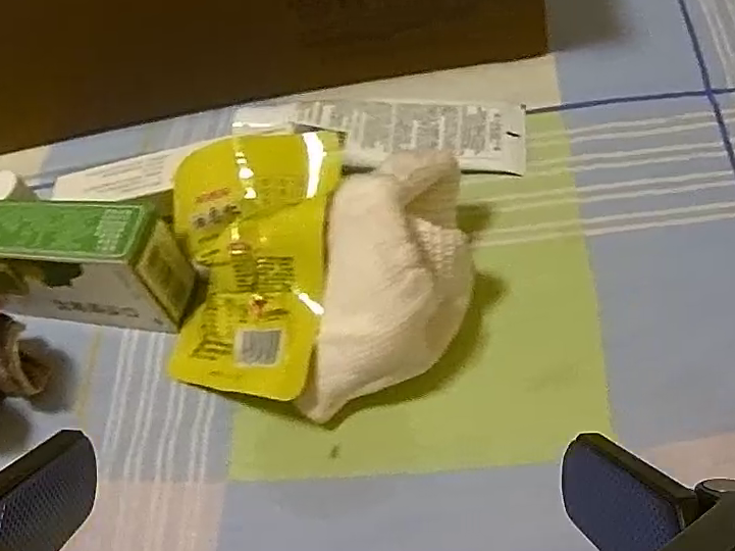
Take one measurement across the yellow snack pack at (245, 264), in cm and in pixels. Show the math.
True span: about 10.7 cm
Edge pixels: (228, 391), (263, 135)
Apparent span = sqrt((263 - 228)^2 + (391 - 135)^2) = 258 px
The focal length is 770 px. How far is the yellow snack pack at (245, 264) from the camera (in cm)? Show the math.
Depth = focal length * true span / apparent span = 770 * 10.7 / 258 = 31.9 cm
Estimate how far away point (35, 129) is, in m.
0.428
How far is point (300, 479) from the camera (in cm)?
28.6
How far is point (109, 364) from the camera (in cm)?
34.1
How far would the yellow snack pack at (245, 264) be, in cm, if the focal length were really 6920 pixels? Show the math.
Depth = focal length * true span / apparent span = 6920 * 10.7 / 258 = 287.0 cm
